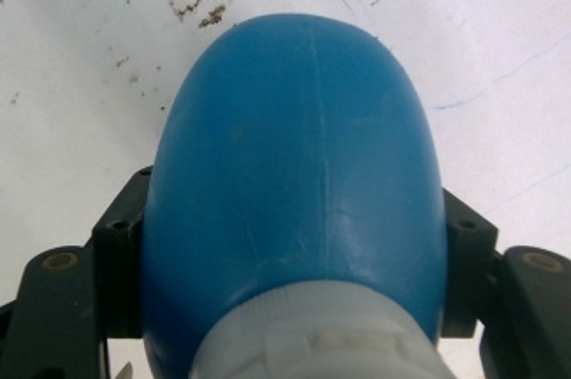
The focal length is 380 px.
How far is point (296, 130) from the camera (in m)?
0.07
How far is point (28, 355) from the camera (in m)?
0.05
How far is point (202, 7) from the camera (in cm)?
19.7
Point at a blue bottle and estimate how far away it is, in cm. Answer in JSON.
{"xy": [294, 186], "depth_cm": 6.9}
